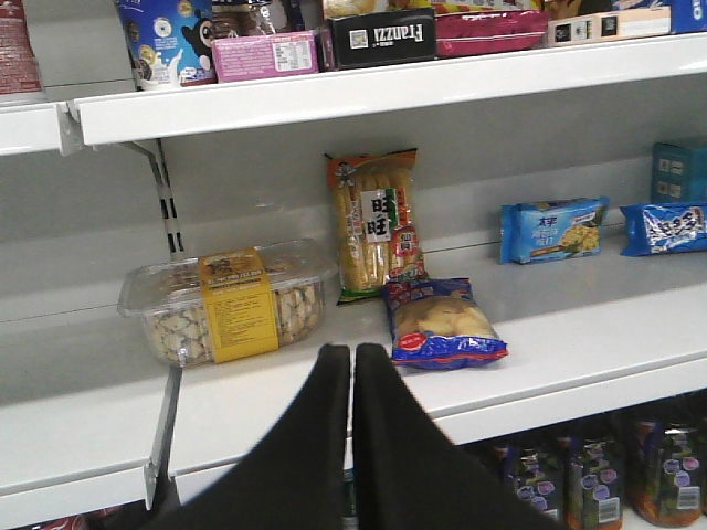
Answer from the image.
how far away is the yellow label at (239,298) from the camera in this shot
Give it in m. 0.581 m.
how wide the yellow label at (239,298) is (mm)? 72 mm.
